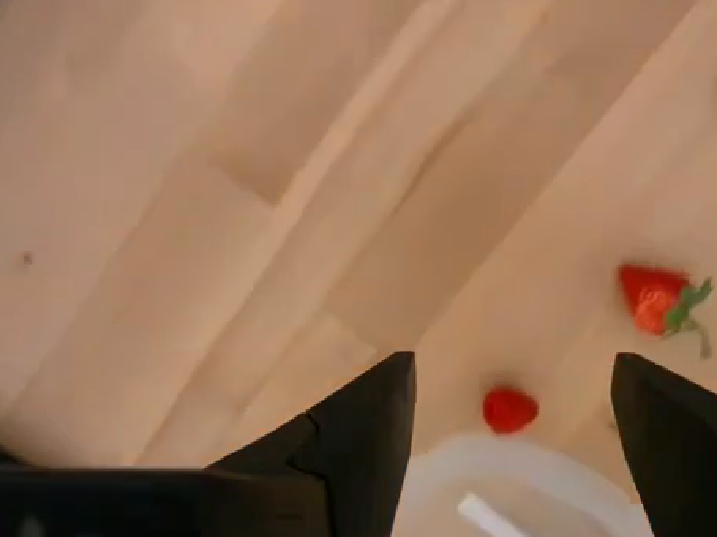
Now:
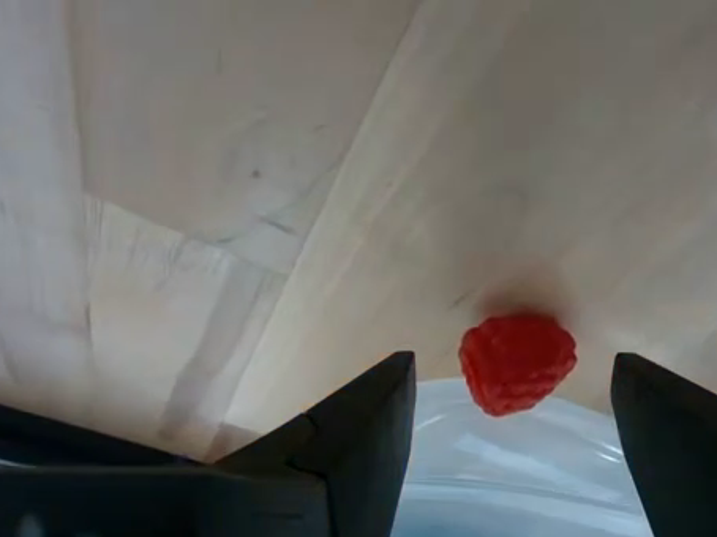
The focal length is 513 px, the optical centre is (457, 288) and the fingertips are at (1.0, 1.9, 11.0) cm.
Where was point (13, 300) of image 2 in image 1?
[218, 376]
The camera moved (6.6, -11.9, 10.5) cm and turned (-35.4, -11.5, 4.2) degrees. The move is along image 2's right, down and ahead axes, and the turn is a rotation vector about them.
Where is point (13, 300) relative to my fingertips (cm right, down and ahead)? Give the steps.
Same point in image 1: (218, 376)
Lens distortion: small
Without the rotation = (218, 376) rotated by (35.4, 11.5, -4.2) degrees = (318, 61)
Shift in x = 318 − 13 = 305 px
Pixels from centre = 318 − 457 = -139 px
Depth = (focal length × move right − pixels from centre × move ahead) / shift = (513 × 6.6 − (-139) × 10.5) / 305 = (3385.8 − (-1459.5)) / 305 = 4845.3 / 305 = 15.9 cm
Right of the camera ≈ -14.0 cm
Down from the camera ≈ 0.4 cm
From the fingertips = (right, down, depth) − fingertips = (-14.0, 0.4, 15.9) − (1.0, 1.9, 11.0) = (-15.0, -1.5, 4.9) cm
Would the fingertips close on that exact spot? no
